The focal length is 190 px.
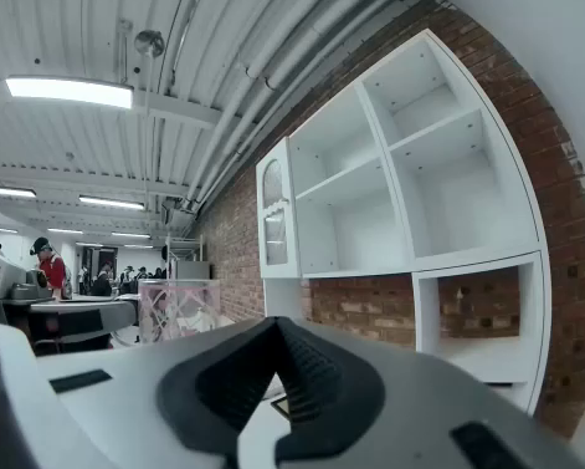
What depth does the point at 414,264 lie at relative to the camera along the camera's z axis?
1.353 ft

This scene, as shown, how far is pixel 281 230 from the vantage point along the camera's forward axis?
83.3 centimetres

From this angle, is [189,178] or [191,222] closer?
[189,178]

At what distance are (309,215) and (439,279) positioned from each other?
559 millimetres

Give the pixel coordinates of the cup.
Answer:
(180, 307)

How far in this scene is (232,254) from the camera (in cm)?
215.6

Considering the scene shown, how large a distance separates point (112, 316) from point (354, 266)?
82.7 centimetres

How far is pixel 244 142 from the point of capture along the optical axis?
1.711 metres

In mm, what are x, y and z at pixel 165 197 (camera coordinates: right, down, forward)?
(-2663, -774, 3410)

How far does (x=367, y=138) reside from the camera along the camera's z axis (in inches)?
30.59

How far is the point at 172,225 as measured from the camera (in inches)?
144.71

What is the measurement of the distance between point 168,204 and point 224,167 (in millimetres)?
2256

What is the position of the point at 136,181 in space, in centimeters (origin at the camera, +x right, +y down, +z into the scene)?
(-281.4, -95.1, 266.4)

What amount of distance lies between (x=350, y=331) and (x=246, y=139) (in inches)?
69.85

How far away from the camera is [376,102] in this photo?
1.833 ft

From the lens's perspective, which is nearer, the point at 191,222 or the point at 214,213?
the point at 214,213

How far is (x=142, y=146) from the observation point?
6.412 feet

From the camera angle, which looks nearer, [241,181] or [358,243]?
[358,243]
